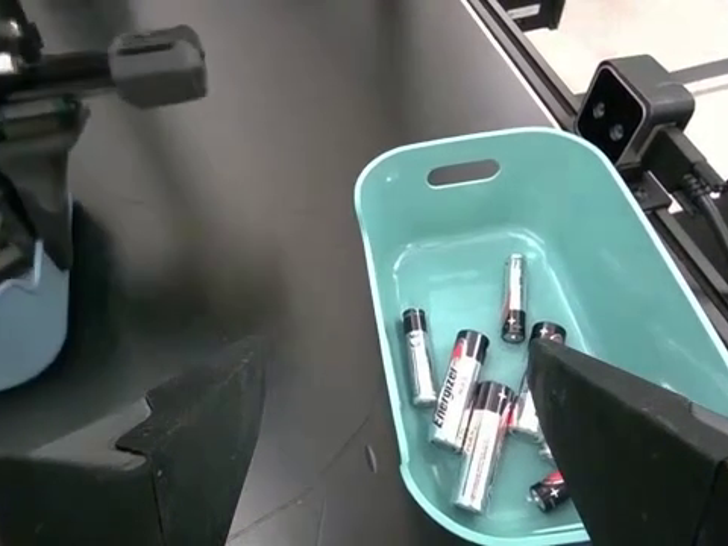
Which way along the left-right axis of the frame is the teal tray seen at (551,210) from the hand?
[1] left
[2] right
[2]
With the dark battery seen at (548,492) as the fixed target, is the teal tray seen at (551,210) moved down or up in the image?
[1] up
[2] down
[2]
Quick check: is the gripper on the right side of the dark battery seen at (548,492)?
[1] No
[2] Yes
[1]
